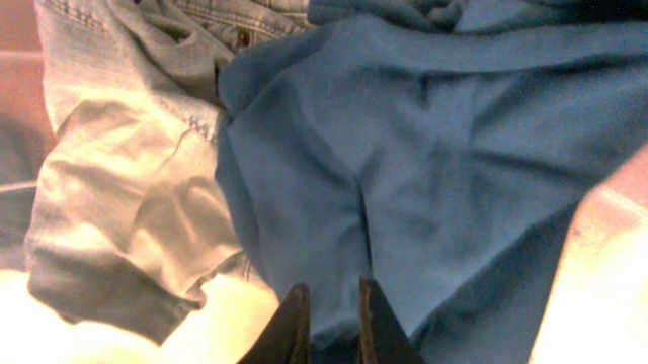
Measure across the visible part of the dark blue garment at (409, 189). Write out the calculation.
True size ≈ 21.0 cm
Opposite edges: (221, 185), (584, 193)
Size in pixels = √((584 − 221)² + (193 − 185)²) = 363 px
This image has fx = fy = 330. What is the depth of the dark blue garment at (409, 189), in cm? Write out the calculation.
Distance = focal length × true size ÷ size in pixels = 330 × 21.0 ÷ 363 = 19.1 cm
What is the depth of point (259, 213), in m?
0.198
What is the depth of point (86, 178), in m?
0.229
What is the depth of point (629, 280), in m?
0.210
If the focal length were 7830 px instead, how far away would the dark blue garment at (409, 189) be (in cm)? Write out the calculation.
Distance = focal length × true size ÷ size in pixels = 7830 × 21.0 ÷ 363 = 453.0 cm
